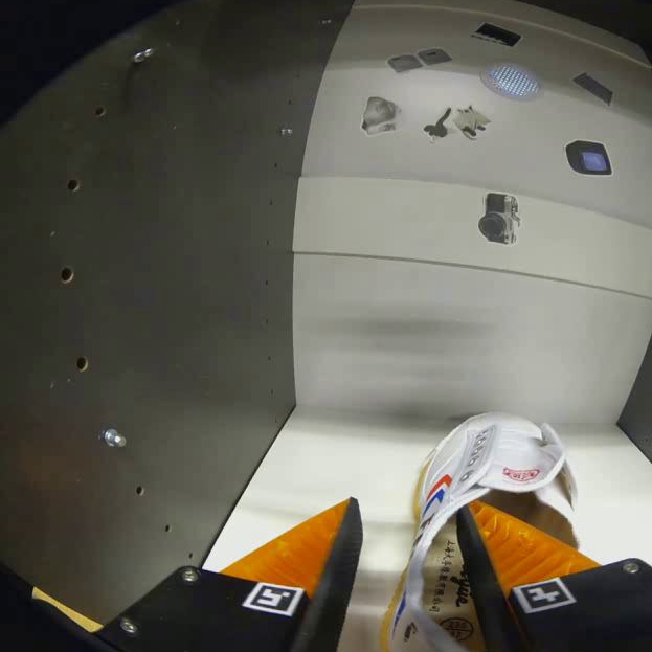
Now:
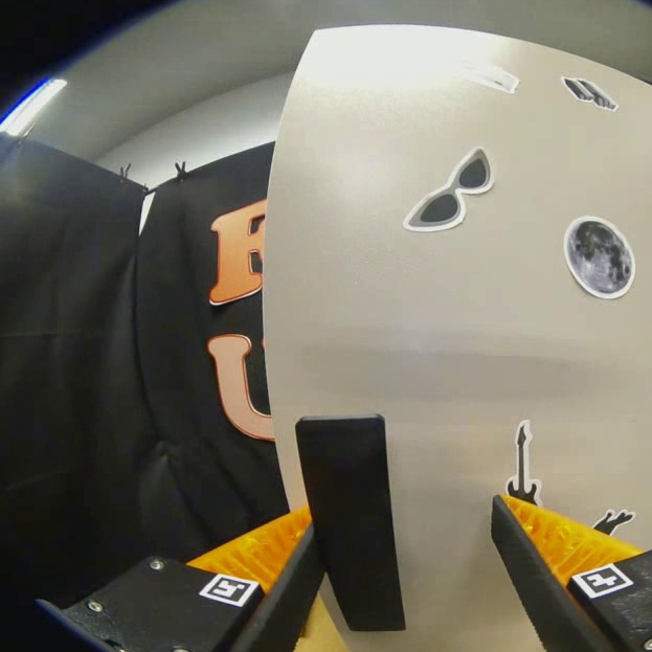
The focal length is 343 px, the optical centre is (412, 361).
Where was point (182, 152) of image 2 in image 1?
out of view
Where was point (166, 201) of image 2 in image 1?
out of view
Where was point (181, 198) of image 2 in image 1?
out of view
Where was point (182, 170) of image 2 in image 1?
out of view
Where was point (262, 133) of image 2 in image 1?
out of view
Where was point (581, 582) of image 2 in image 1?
on the gripper
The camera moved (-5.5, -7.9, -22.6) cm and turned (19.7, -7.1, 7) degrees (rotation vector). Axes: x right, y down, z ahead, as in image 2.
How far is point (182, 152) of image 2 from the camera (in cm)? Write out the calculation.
Same point in image 1: out of view, so can't triangulate
Estimated depth ≈ 84.2 cm
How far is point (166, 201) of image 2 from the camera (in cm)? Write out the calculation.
Same point in image 1: out of view, so can't triangulate
Estimated depth ≈ 80.0 cm
